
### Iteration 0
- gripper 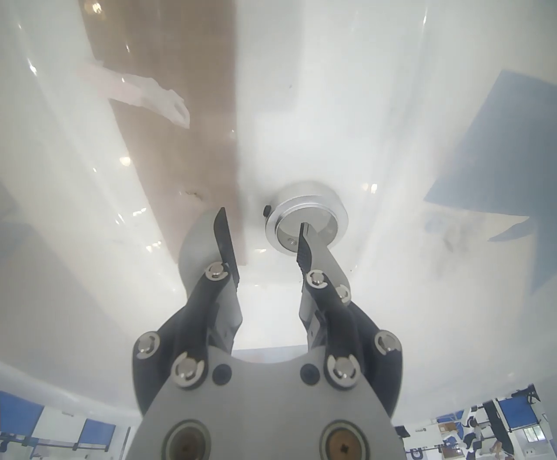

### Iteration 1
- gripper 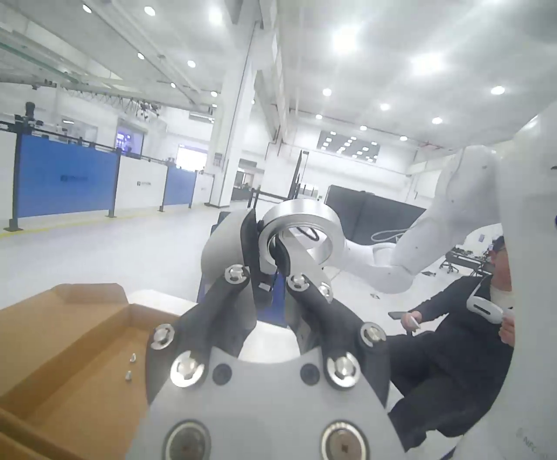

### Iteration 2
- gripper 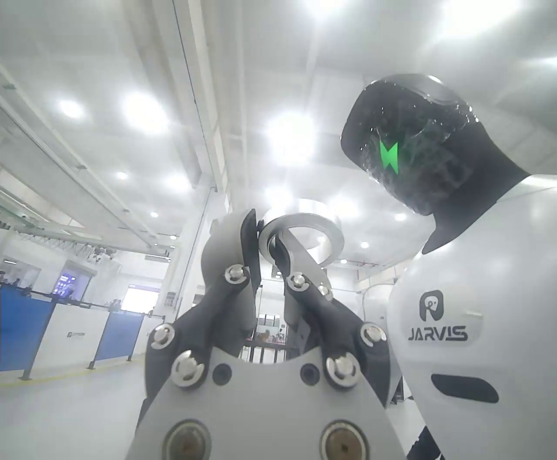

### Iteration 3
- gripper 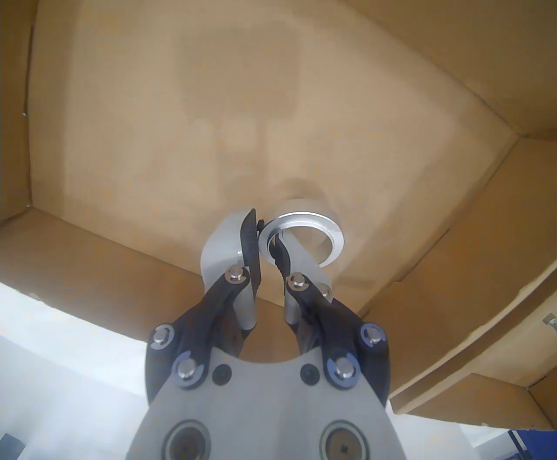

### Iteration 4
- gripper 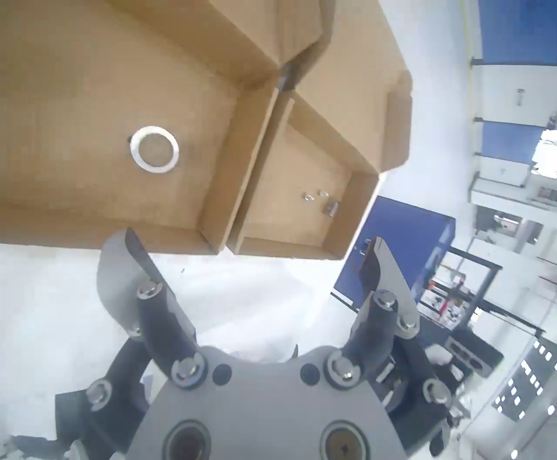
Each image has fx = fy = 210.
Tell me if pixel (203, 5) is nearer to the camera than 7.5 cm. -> no
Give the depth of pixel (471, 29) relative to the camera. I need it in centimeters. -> 213.9 cm
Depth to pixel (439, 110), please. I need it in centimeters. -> 233.7 cm
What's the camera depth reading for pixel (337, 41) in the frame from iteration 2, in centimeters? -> 347.1 cm
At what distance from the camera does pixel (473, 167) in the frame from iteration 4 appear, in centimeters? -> 450.0 cm
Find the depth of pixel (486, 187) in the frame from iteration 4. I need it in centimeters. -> 454.2 cm
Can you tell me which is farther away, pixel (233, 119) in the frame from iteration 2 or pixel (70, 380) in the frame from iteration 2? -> pixel (233, 119) in the frame from iteration 2
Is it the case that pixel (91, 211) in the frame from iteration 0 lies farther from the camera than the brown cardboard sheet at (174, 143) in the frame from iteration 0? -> yes
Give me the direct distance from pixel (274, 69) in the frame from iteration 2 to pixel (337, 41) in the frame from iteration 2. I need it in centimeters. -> 129.3 cm
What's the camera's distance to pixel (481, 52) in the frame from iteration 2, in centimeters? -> 290.7 cm
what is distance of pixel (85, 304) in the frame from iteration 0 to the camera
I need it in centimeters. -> 21.9 cm
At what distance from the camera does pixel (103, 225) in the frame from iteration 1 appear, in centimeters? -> 311.9 cm
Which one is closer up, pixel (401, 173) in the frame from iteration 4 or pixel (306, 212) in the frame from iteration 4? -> pixel (306, 212) in the frame from iteration 4
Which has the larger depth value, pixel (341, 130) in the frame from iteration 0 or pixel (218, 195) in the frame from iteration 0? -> pixel (218, 195) in the frame from iteration 0
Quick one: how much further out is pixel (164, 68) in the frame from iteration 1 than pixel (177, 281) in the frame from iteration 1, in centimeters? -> 295.0 cm
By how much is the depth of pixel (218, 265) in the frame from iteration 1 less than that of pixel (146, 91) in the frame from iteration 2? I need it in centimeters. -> 395.8 cm
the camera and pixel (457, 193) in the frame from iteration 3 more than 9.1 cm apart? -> yes
